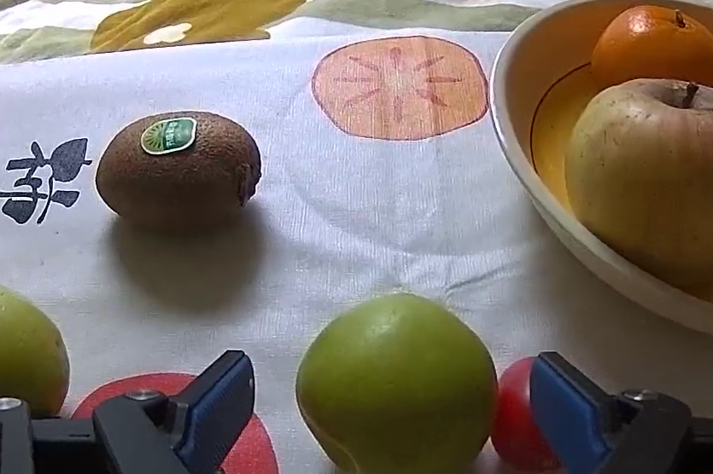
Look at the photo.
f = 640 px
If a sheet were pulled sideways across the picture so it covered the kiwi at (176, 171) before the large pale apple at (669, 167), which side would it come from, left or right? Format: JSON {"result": "left"}
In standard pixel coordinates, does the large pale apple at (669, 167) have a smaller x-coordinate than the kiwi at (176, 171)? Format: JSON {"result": "no"}
